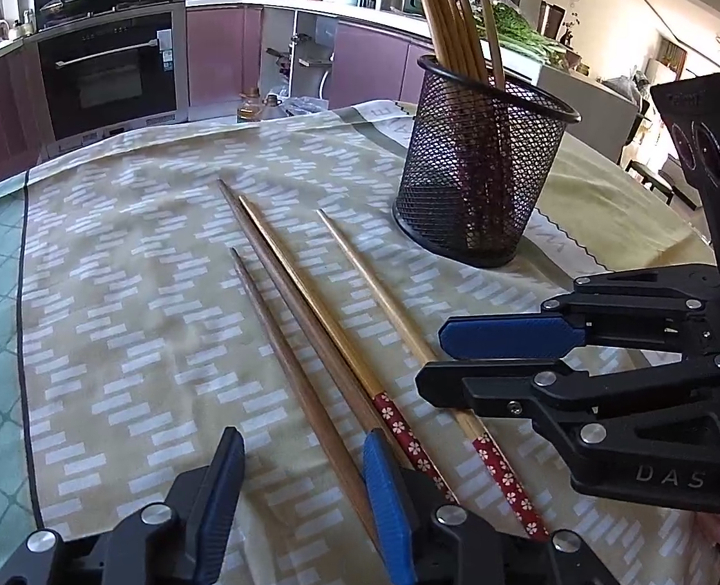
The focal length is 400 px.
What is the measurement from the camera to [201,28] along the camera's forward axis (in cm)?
170.2

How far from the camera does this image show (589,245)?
26.7 centimetres

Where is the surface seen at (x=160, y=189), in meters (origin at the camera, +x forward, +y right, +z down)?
(0.217, -0.120, -0.067)

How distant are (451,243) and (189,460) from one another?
16.3 centimetres

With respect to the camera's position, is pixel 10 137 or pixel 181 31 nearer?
pixel 10 137

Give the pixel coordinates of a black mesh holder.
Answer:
[482, 182]

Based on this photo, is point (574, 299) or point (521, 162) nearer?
point (574, 299)

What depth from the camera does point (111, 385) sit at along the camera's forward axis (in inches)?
4.77

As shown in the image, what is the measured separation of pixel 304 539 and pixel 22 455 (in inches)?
4.07

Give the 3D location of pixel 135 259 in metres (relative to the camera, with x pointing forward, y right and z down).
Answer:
(0.170, -0.107, -0.019)

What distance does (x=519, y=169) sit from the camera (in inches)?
7.00

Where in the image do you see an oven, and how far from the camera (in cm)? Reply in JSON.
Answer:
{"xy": [105, 78], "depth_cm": 159.5}

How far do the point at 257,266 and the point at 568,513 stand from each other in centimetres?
17.1

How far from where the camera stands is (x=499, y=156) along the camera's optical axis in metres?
0.173

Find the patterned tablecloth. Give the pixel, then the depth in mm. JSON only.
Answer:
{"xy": [105, 323], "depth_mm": 140}

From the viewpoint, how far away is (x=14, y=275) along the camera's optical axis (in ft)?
0.483

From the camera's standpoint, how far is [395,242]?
0.211 metres

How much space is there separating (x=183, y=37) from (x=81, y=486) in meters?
2.328

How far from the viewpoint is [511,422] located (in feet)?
0.473

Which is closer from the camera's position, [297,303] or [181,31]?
[297,303]
